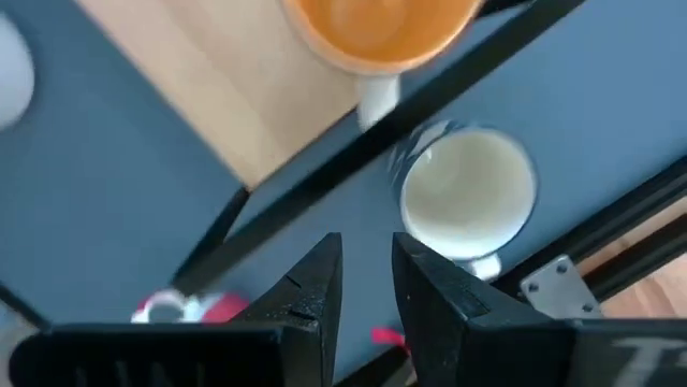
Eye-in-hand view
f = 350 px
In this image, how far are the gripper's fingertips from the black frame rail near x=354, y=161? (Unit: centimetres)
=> 21.5 centimetres.
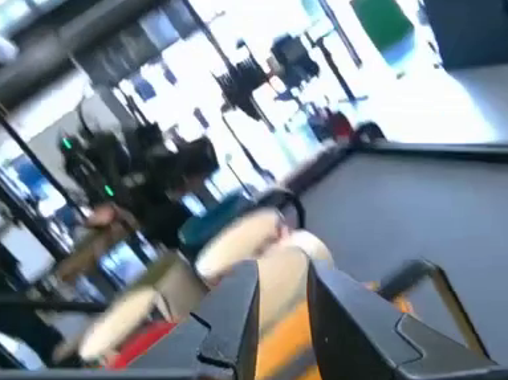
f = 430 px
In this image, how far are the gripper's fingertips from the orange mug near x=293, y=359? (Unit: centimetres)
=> 12.6 centimetres.
